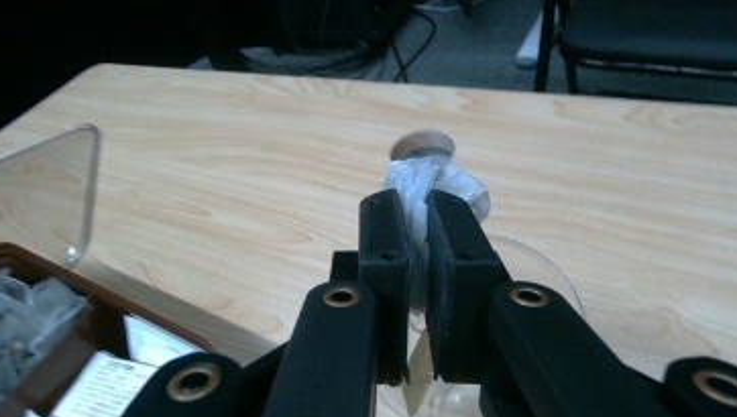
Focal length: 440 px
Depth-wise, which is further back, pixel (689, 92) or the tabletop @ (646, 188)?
pixel (689, 92)
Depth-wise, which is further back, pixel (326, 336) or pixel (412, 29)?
pixel (412, 29)
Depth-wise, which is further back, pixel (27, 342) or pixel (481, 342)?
pixel (27, 342)
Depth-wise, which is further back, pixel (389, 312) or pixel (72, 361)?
pixel (72, 361)
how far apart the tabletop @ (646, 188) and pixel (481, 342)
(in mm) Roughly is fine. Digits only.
245
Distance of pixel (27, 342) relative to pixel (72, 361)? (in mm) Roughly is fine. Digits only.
34
